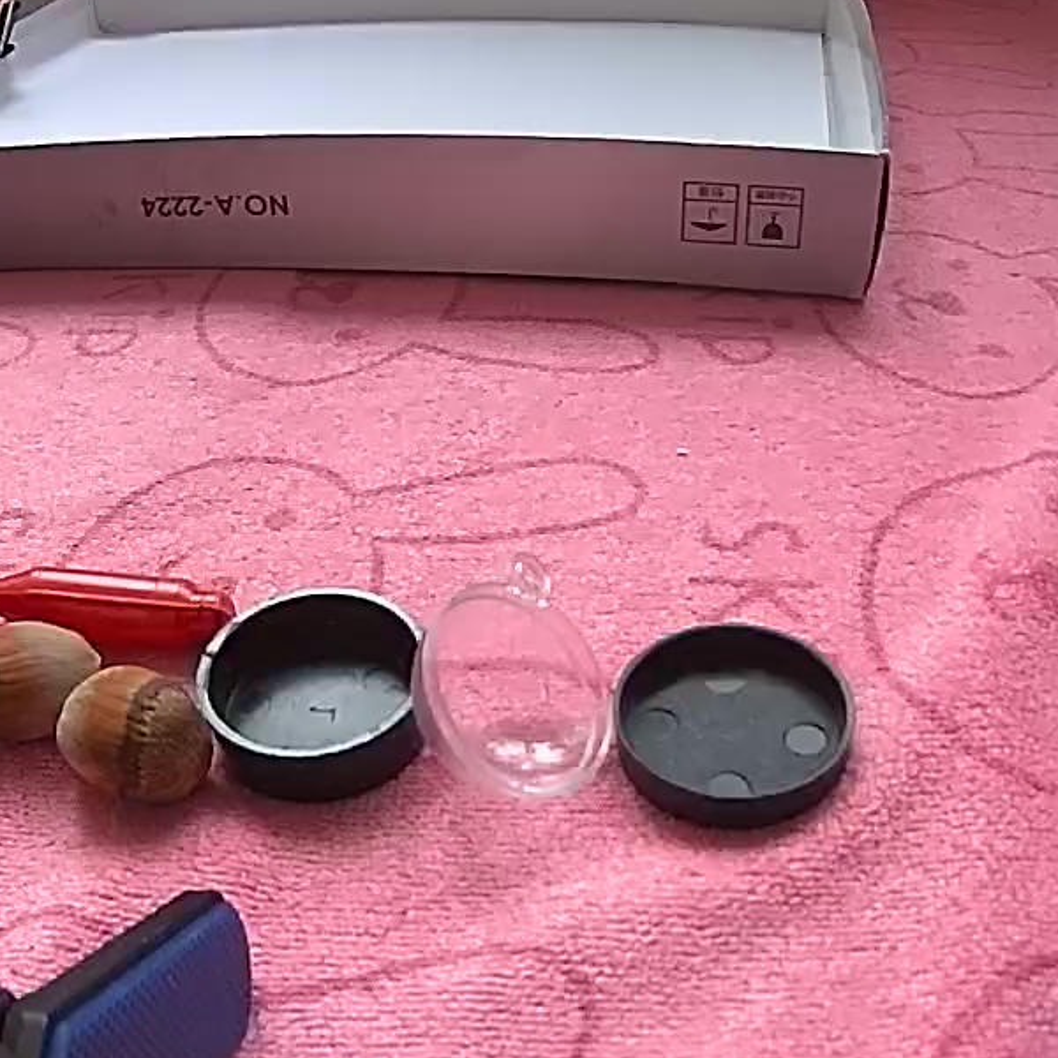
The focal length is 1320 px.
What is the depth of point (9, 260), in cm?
29.2
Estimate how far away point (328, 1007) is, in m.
0.152
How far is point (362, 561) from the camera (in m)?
0.217
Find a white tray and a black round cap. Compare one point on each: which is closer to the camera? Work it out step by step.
White tray: at (529, 147), depth ≈ 27.0 cm
Black round cap: at (736, 720), depth ≈ 18.7 cm
Compare the depths: 18.7 < 27.0
Answer: black round cap
